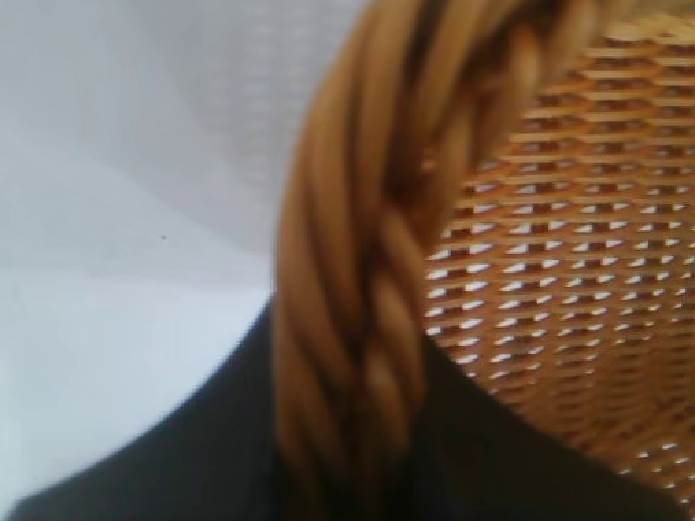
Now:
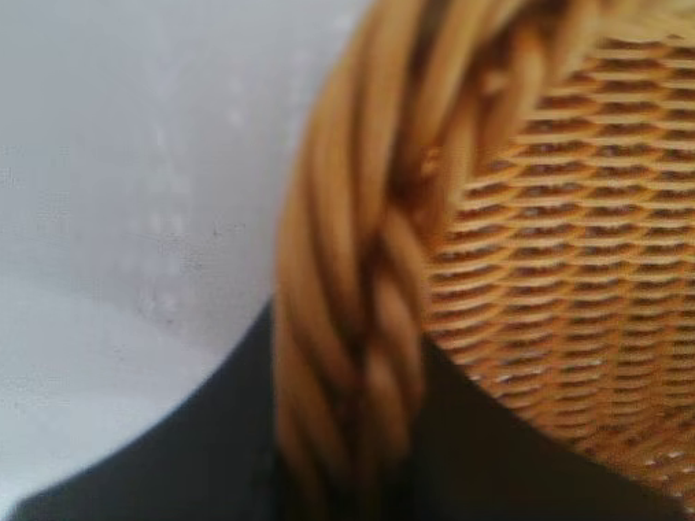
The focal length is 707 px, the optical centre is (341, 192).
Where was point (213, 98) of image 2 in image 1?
[283, 86]
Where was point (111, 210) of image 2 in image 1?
[177, 142]
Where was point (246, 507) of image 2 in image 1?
on the gripper
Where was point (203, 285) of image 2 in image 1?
[216, 229]
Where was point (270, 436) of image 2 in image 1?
on the gripper
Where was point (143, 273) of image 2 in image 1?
[177, 201]
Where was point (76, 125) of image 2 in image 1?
[181, 67]
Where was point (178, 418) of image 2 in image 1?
on the gripper
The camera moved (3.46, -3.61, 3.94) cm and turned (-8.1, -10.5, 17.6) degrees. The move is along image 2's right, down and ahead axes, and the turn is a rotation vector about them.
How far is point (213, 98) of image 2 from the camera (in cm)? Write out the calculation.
In image 1: (283, 86)
Lens distortion: small
With the camera's turn undone = (283, 86) rotated by (8.1, 10.5, -17.6) degrees = (365, -14)
Parallax in x = 365 - 213 = 152 px
Pixels from centre = 365 - 341 = 24 px
Depth = (focal length * move right - pixels from centre * move ahead) / parallax = (707 * 3.46 - 24 * 3.94) / 152 = (2446.22 - 94.56) / 152 = 2351.66 / 152 = 15.5 cm
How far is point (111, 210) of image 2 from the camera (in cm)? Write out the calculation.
In image 1: (177, 142)
Lens distortion: small
With the camera's turn undone = (177, 142) rotated by (8.1, 10.5, -17.6) degrees = (284, 76)
Parallax in x = 284 - 111 = 173 px
Pixels from centre = 284 - 341 = -57 px
Depth = (focal length * move right - pixels from centre * move ahead) / parallax = (707 * 3.46 - (-57) * 3.94) / 173 = (2446.22 - (-224.58)) / 173 = 2670.8 / 173 = 15.4 cm
